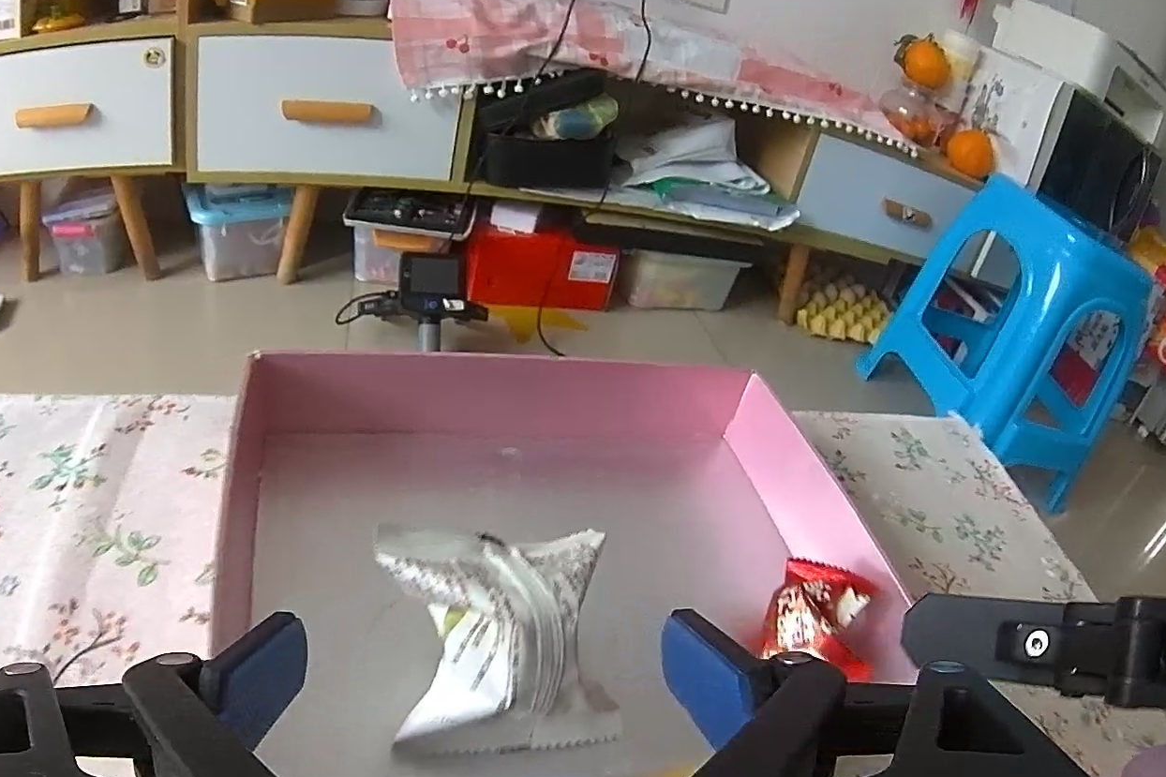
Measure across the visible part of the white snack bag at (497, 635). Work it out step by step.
Actual size: about 6.9 cm
Endpoints: (489, 535), (507, 750)
Size in the image = sqrt((507 - 489)^2 + (750 - 535)^2) = 216 px
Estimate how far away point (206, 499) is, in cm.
28.7
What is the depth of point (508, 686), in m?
0.194
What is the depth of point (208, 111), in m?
0.809
